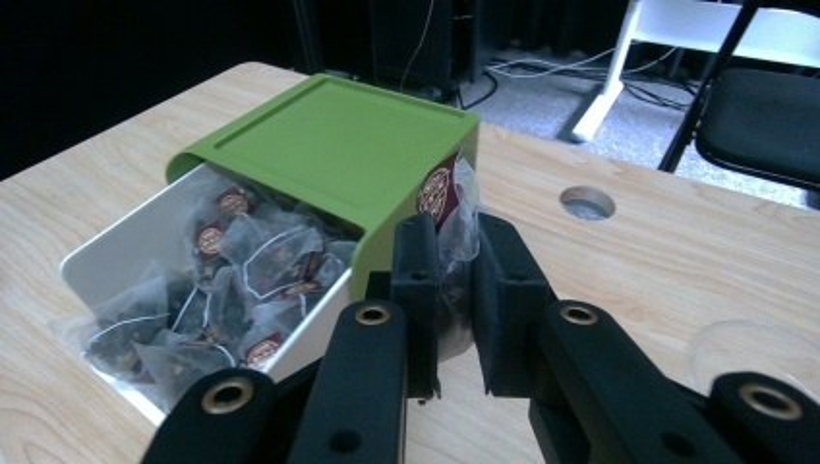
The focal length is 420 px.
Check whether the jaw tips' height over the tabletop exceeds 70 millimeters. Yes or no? yes
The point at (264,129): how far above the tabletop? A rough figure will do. 125 millimeters
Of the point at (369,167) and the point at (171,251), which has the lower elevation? the point at (171,251)
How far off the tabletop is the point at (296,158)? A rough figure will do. 125 millimeters
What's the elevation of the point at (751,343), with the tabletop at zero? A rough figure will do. 0 millimeters
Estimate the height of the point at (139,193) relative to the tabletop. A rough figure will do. 0 millimeters
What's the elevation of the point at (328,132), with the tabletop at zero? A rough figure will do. 124 millimeters
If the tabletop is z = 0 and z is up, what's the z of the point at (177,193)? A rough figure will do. 110 millimeters
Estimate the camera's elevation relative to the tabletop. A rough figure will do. 263 millimeters
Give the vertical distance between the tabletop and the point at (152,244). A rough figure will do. 92 millimeters
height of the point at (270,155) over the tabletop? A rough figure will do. 125 millimeters
